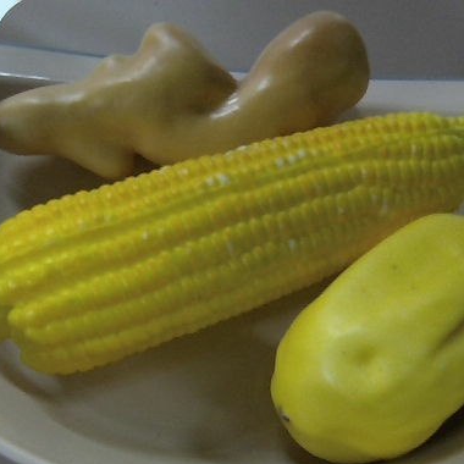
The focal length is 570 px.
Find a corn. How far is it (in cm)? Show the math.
Location: (115, 269)
Edge pixels: (224, 154), (274, 298)
Size in the image = √((274 - 224)² + (298 - 154)²) = 152 px
Real size ≈ 4.7 cm
Depth = focal length · real size / size in the image = 570 · 4.7 / 152 = 17.6 cm
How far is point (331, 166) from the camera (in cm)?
17.2
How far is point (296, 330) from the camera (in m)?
0.17
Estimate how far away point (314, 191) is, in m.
0.17
